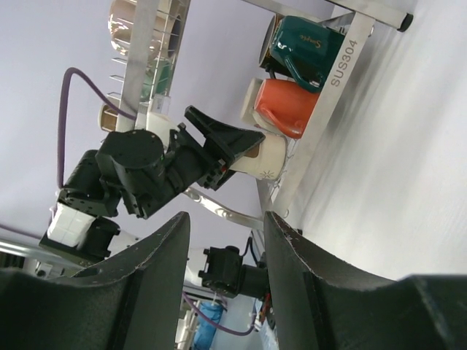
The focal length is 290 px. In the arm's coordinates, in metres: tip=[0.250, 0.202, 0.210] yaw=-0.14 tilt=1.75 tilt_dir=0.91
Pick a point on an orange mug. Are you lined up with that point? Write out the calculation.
Orange mug: pixel (282, 102)
Where the gripper would land, going straight down: right of the image
Offset right in the image: about 0.062 m (as if seen from straight overhead; perspective puts the point's pixel left of the landing spot)
Offset up in the image: about 0.360 m
Image right, in the arm's axes = (cos(yaw), sin(yaw)) = (cos(-0.14), sin(-0.14)) = (0.990, -0.140)
Image up, in the arm's axes = (-sin(yaw), cos(yaw)) = (0.140, 0.990)
Move = offset right * image right + offset up * image up = 0.062 * (0.990, -0.140) + 0.360 * (0.140, 0.990) = (0.112, 0.348) m
Target = tip + move = (0.250, 0.202) + (0.112, 0.348) = (0.362, 0.550) m
Distance to move = sqrt(0.112^2 + 0.348^2) = 0.366 m
Lined up (within 0.02 m)? 0.366 >= 0.02, so no
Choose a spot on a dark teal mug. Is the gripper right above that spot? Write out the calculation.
Dark teal mug: pixel (305, 47)
Where the gripper would land, going straight down: right of the image
Offset right in the image: about 0.152 m (as if seen from straight overhead; perspective puts the point's pixel left of the landing spot)
Offset up in the image: about 0.344 m
Image right, in the arm's axes = (cos(yaw), sin(yaw)) = (cos(-0.14), sin(-0.14)) = (0.990, -0.140)
Image up, in the arm's axes = (-sin(yaw), cos(yaw)) = (0.140, 0.990)
Move = offset right * image right + offset up * image up = 0.152 * (0.990, -0.140) + 0.344 * (0.140, 0.990) = (0.199, 0.319) m
Target = tip + move = (0.250, 0.202) + (0.199, 0.319) = (0.449, 0.521) m
Distance to move = sqrt(0.199^2 + 0.319^2) = 0.376 m
Lined up (within 0.02 m)? 0.376 >= 0.02, so no
